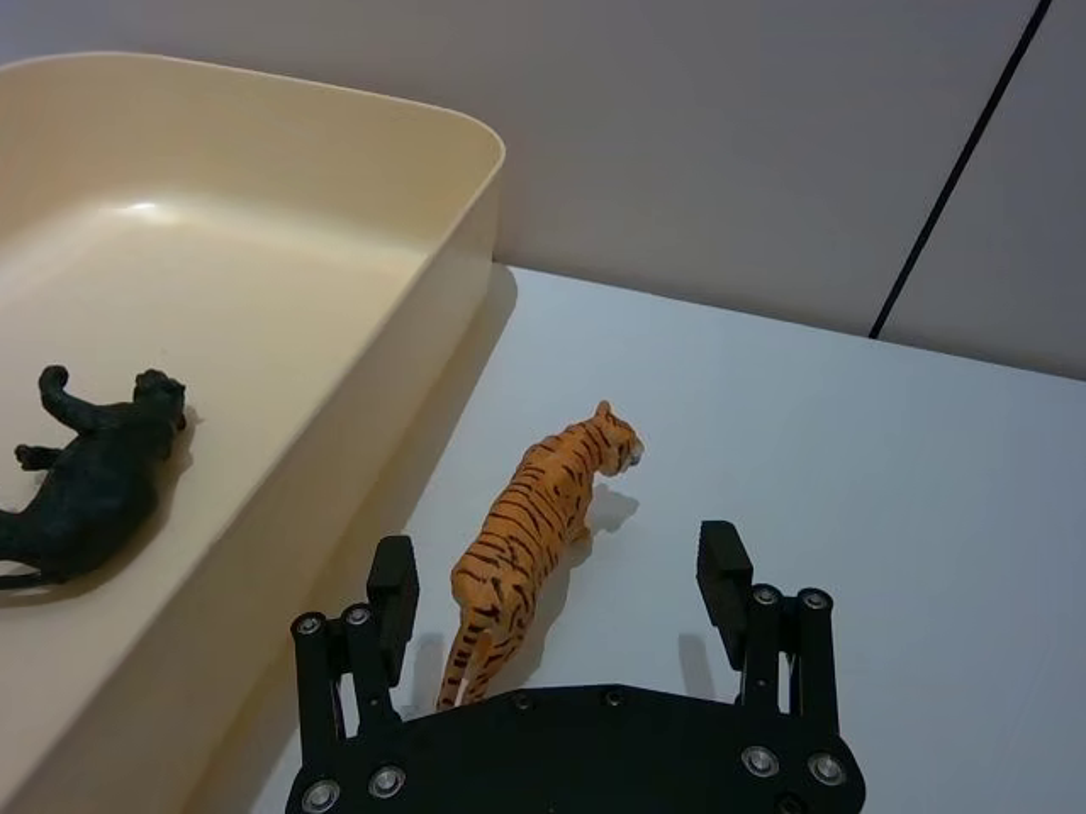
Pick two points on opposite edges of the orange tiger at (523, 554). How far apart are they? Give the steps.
Real span ≈ 2.5 cm
Endpoints: (480, 527), (550, 572)
Span in the image = √((550 − 480)² + (572 − 527)²) = 83 px
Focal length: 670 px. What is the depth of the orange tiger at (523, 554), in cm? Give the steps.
Distance = focal length × real span ÷ span in the image = 670 × 2.5 ÷ 83 = 20.2 cm
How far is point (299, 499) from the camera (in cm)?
17.8
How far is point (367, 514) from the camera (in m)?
0.247
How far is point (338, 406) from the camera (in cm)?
18.4
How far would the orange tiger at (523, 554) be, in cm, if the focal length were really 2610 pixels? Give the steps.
Distance = focal length × real span ÷ span in the image = 2610 × 2.5 ÷ 83 = 78.6 cm
